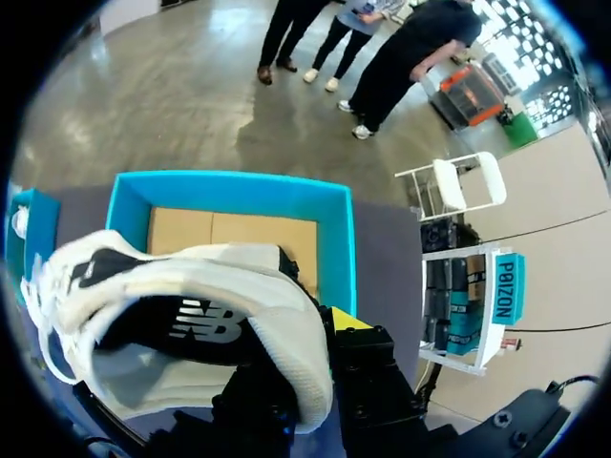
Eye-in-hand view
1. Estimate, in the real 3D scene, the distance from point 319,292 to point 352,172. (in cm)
124.5
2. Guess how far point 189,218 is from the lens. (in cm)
32.9
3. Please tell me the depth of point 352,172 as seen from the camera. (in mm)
1455
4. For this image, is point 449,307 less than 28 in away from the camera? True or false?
false
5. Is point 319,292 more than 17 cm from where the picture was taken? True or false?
true
